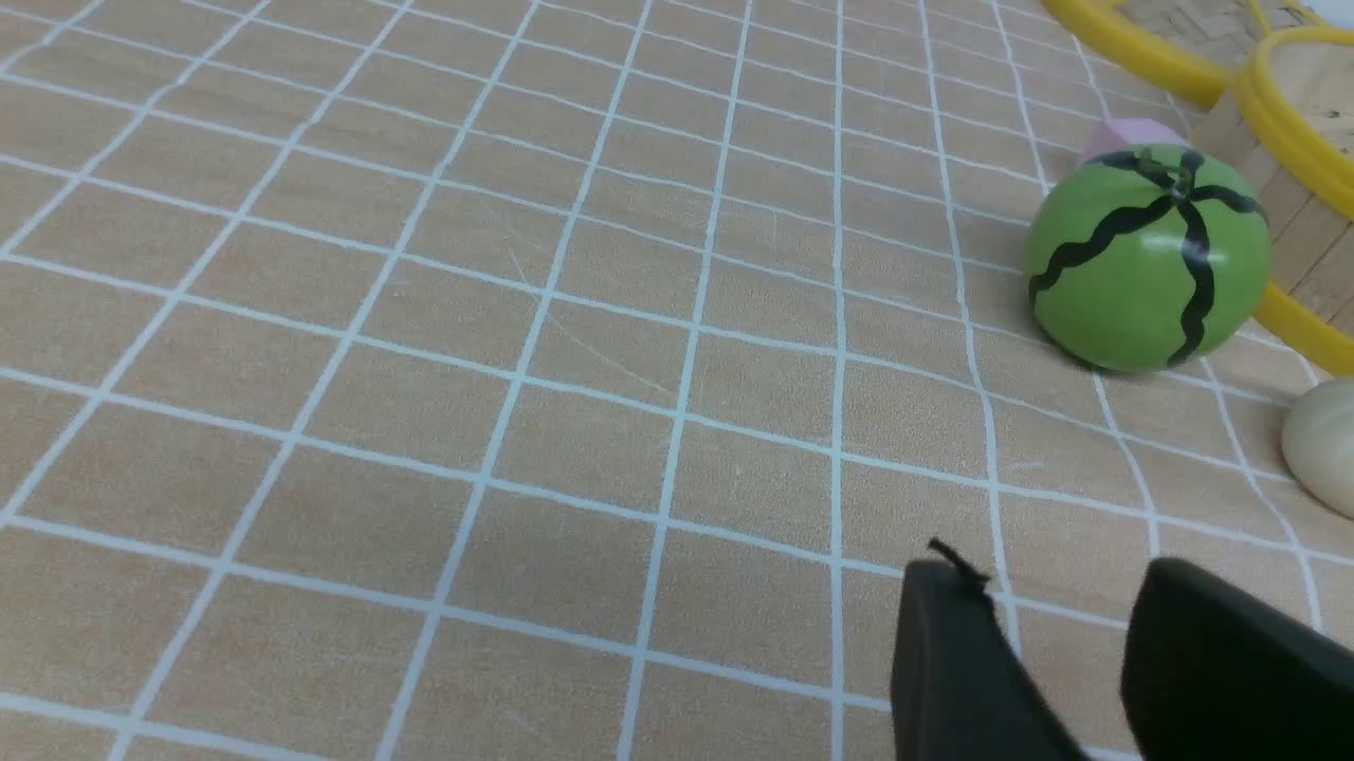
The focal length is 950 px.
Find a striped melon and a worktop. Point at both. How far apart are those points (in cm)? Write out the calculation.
Striped melon: at (1152, 265), depth ≈ 29.4 cm
Worktop: at (422, 424), depth ≈ 25.2 cm
Gap across the image ≈ 21.8 cm
Depth gap = 29.4 − 25.2 = 4.2 cm
Total distance = √(gap across the image² + depth gap²) = √(21.8² + 4.2²) = 22.2 cm
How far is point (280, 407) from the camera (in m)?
0.246
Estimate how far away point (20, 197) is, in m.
0.274
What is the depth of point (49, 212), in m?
0.272
